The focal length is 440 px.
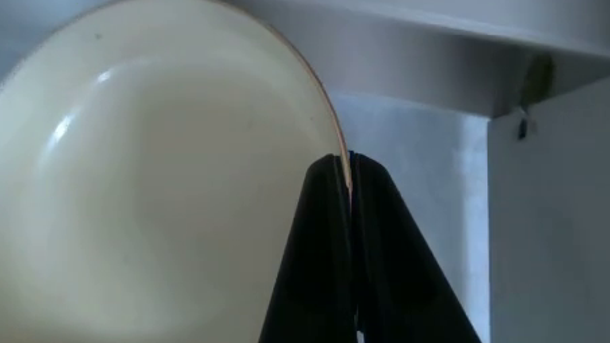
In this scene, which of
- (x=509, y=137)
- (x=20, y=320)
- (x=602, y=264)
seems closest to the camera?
(x=20, y=320)

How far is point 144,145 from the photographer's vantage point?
162mm

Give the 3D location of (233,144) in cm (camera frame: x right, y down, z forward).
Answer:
(-2.5, -0.9, 15.5)

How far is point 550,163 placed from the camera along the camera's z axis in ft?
1.47

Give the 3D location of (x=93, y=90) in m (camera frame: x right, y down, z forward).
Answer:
(-0.076, -0.029, 0.161)

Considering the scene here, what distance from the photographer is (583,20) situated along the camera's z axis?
1.006 feet

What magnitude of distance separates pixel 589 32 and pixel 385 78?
0.929 feet

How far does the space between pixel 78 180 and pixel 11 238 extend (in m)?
0.03

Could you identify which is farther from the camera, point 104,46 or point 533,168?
point 533,168

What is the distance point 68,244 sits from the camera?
15.7 centimetres

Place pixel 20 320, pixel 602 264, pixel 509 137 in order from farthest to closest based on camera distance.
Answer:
1. pixel 509 137
2. pixel 602 264
3. pixel 20 320

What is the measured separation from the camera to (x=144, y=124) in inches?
6.39

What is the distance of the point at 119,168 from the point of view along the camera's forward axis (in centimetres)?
16.3

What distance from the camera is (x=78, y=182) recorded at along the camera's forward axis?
16.1cm

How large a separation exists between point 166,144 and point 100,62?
0.120 feet

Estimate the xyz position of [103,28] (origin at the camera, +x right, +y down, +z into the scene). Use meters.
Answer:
(-0.068, -0.048, 0.152)

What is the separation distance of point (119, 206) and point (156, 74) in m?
0.05

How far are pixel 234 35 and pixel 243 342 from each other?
0.330ft

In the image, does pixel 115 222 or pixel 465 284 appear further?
pixel 465 284

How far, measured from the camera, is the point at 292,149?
148mm

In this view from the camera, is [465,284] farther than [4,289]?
Yes

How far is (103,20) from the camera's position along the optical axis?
150 millimetres

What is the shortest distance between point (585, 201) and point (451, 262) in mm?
359
